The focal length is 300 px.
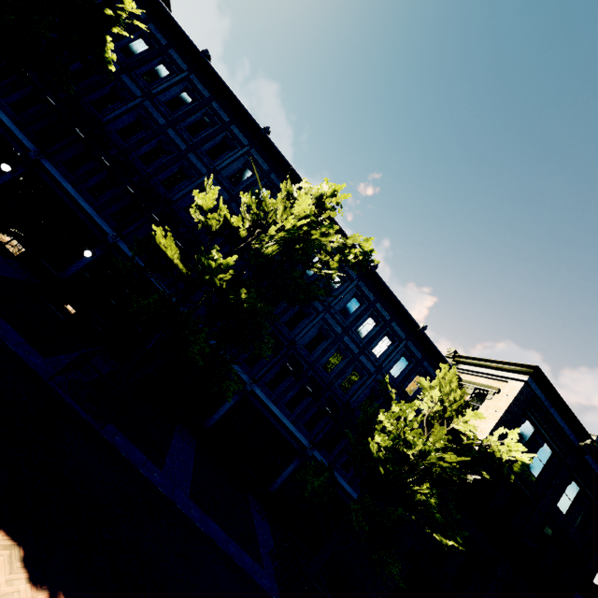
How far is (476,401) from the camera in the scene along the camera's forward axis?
1766cm

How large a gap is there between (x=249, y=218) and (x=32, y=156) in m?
11.3

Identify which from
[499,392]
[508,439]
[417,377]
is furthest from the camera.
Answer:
[417,377]

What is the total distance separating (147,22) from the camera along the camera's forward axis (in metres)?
16.0

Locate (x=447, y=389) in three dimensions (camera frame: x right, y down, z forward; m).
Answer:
(6.04, 3.68, 12.20)

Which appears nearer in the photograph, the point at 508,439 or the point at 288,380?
the point at 508,439

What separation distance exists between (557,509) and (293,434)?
1505cm

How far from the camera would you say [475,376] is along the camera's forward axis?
19125mm

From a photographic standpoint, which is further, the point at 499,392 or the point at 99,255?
the point at 499,392

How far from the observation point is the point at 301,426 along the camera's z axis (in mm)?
16828

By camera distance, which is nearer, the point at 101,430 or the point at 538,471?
the point at 101,430

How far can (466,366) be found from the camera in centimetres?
1998

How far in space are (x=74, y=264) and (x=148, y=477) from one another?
429 inches

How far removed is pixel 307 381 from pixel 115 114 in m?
17.4

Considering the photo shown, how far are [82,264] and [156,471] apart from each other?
1051 centimetres

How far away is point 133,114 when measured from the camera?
15.6 meters

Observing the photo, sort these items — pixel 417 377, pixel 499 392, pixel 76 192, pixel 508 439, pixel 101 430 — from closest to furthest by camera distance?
pixel 101 430 < pixel 508 439 < pixel 76 192 < pixel 499 392 < pixel 417 377

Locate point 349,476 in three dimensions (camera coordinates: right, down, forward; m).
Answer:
(2.97, 10.37, 17.42)

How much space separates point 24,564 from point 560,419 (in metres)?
22.3

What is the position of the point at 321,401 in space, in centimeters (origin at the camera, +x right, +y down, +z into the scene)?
(132, 589, 1720)

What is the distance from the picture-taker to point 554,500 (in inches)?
646

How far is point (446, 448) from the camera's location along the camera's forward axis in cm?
1123

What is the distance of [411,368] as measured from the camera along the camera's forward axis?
19.1m
